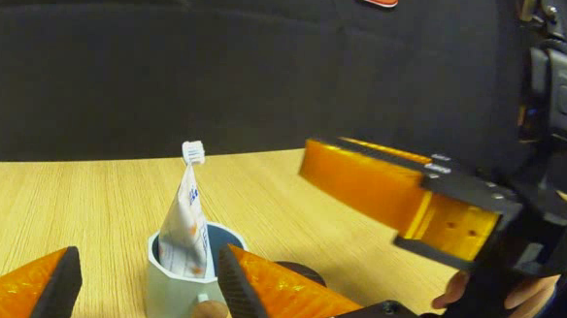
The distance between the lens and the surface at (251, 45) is 521 mm.
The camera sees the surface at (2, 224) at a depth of 273 mm.
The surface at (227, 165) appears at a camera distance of 590 mm.
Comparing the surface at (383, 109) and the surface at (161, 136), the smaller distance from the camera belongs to the surface at (161, 136).
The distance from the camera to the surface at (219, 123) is 580 mm.
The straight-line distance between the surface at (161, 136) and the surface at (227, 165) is 142 mm.
